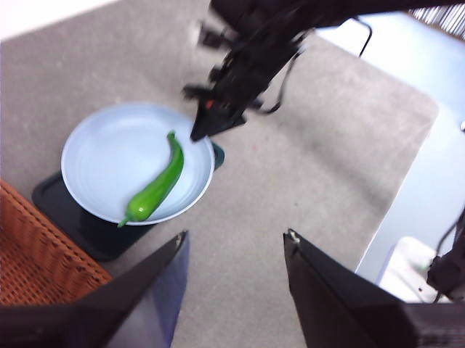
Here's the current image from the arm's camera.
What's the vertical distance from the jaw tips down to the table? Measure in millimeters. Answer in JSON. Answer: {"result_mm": 321}
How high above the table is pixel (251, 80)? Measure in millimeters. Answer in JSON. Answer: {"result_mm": 205}
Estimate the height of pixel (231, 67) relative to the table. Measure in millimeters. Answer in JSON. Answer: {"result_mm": 212}
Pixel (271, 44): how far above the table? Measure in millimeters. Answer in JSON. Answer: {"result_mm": 247}
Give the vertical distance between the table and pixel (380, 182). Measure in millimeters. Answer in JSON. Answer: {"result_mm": 0}
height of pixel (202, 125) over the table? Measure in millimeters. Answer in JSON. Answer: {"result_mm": 126}
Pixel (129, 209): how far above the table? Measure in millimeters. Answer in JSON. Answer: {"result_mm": 56}
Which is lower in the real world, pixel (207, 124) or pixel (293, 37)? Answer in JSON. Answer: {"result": "pixel (207, 124)"}
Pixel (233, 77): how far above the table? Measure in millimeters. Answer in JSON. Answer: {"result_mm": 205}
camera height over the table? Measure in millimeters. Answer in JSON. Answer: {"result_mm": 441}
